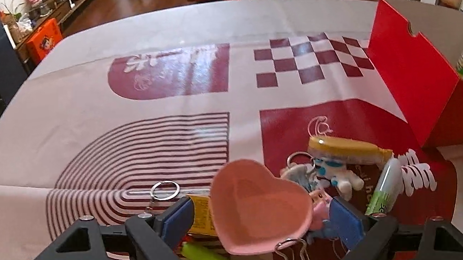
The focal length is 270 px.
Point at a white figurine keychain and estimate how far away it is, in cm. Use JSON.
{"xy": [332, 174], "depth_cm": 23.8}
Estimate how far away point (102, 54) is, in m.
0.43
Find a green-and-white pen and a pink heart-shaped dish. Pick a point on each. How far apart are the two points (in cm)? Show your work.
Green-and-white pen: pixel (386, 184), depth ≈ 22.1 cm
Pink heart-shaped dish: pixel (258, 209), depth ≈ 18.6 cm
Gap in the image plane ≈ 11.5 cm
Depth gap = 22.1 − 18.6 = 3.5 cm
Distance = √(gap in the image plane² + depth gap²) = √(11.5² + 3.5²) = 12.0 cm
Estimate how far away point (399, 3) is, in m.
0.33
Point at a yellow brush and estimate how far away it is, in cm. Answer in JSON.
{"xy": [346, 149], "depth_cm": 23.2}
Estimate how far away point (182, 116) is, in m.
0.32
